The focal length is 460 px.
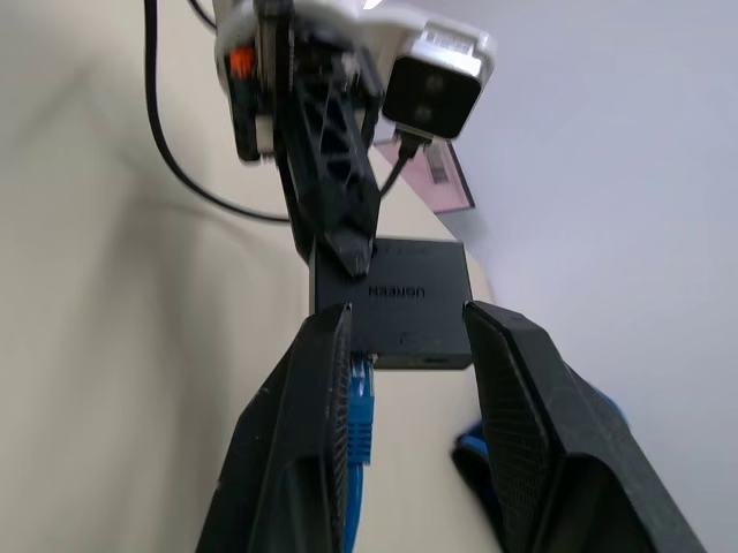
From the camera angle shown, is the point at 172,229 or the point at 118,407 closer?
the point at 118,407

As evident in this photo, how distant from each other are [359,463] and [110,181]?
213mm

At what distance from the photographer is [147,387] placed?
0.665 feet

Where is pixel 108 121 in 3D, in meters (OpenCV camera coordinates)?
(-0.149, -0.091, 0.266)

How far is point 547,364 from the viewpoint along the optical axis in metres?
0.070

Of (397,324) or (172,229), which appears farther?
(172,229)

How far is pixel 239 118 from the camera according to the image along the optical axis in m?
0.173

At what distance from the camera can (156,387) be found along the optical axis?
8.12 inches

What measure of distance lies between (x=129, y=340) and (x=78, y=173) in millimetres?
93

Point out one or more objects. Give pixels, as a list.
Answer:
- cable [361,413]

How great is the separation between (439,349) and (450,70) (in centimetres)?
12.2

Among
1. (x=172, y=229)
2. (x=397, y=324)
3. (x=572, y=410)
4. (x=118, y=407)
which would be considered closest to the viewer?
(x=572, y=410)

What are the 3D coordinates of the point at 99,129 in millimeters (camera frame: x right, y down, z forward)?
(-150, -83, 257)

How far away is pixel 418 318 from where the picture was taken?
0.137 metres

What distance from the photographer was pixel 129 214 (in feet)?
0.804

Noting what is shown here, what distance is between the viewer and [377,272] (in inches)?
5.57

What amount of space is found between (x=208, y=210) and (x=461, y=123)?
173 mm

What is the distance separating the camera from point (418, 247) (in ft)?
0.487
